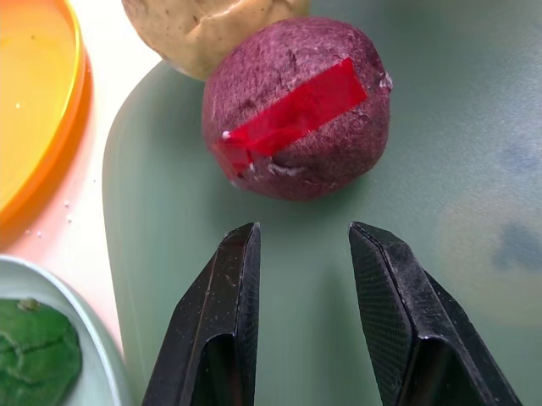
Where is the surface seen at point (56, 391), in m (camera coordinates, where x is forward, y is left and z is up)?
(0.136, 0.088, -0.077)

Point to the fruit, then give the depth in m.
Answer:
(296, 105), 0.089 m

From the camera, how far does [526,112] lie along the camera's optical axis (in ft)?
0.369

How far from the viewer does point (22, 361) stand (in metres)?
0.124

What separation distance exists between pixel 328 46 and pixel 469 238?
7.5cm

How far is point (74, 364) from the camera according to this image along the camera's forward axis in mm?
141

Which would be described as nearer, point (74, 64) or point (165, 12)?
point (165, 12)

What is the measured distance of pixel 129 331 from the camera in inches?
5.62

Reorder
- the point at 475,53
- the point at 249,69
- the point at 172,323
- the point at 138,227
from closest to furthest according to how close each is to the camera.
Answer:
the point at 172,323 < the point at 249,69 < the point at 475,53 < the point at 138,227

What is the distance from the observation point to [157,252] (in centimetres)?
14.9

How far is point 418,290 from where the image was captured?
6.5 centimetres

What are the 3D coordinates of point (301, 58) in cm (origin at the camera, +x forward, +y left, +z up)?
(8.9, -0.8, 3.9)

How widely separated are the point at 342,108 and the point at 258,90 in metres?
0.023

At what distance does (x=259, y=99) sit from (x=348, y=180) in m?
0.037

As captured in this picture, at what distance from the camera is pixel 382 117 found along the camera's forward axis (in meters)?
0.095

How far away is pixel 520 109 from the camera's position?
4.47 inches

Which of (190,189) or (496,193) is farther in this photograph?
(190,189)

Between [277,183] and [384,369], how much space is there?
0.182 feet
